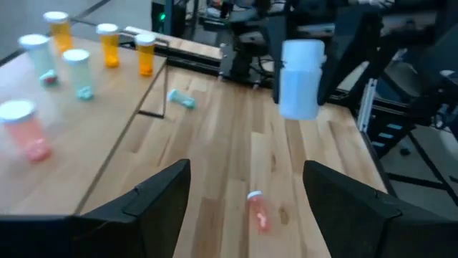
Reading the image from its top edge downward, does the white cap located at column 54, row 17 come before the pink bottle located at column 18, row 110?
Answer:
Yes.
If a robot misplaced the white cap located at column 54, row 17 onto the pink-red bottle located at column 256, row 203's location, which direction in the image fixes it, right or left?
Answer:
Left.
Name the side of the pink bottle located at column 18, row 110 where the pink-red bottle located at column 256, row 203 is, right or left.
Answer:
Right.
A rope from the camera is just long enough to reach the white cap located at column 54, row 17. Would it reach the pink bottle located at column 18, row 110 too?
Answer:
Yes.
